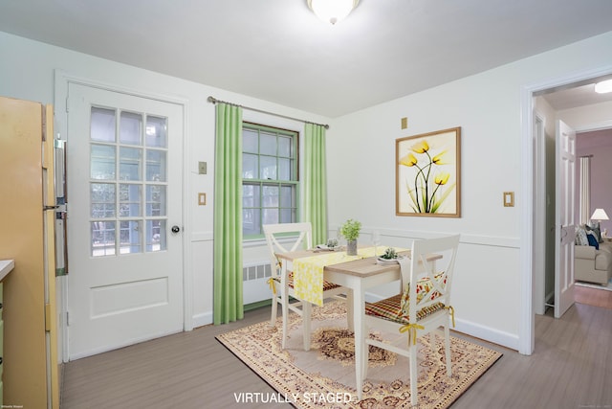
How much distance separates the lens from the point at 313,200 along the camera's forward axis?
155 inches

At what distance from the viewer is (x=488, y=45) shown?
7.53ft

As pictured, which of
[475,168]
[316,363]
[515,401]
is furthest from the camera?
[475,168]

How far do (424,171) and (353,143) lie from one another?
1065mm

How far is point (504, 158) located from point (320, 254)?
181cm

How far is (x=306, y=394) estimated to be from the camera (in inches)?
76.8

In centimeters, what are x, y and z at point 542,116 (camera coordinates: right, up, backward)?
(262, 97, -336)

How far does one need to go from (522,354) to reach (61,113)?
13.5ft

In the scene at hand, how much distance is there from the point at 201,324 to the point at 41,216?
1868 millimetres

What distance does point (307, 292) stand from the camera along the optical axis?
7.16 feet

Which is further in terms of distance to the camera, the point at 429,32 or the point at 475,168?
the point at 475,168

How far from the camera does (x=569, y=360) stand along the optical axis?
236cm

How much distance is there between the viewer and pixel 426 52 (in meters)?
2.39

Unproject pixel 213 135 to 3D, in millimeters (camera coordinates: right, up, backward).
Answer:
(-948, 708, -3123)

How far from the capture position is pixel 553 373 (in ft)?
7.17

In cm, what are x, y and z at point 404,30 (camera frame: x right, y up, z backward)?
(67, 119, -208)

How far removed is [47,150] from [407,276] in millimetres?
2267

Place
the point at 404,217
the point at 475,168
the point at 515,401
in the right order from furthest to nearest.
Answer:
the point at 404,217 > the point at 475,168 > the point at 515,401

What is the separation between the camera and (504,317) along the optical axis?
2641mm

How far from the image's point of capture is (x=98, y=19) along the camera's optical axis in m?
1.98

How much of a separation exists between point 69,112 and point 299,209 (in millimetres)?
2505

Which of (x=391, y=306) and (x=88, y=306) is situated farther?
(x=88, y=306)
